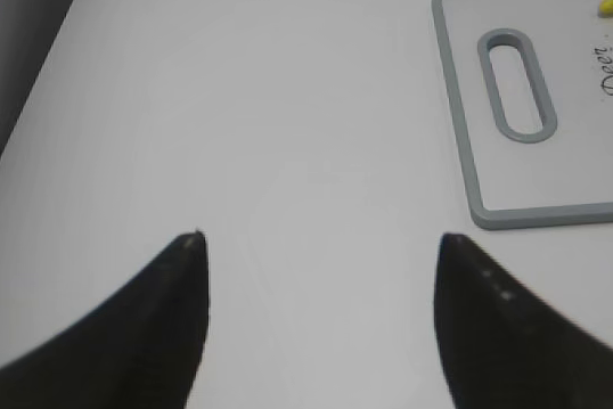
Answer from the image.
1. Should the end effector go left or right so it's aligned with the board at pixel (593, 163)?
From what I can see, right.
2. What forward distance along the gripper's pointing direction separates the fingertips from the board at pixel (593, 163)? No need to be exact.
Something like 0.24 m.
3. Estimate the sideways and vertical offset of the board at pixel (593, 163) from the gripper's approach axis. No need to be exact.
Move the gripper 0.18 m right and 0.08 m down.
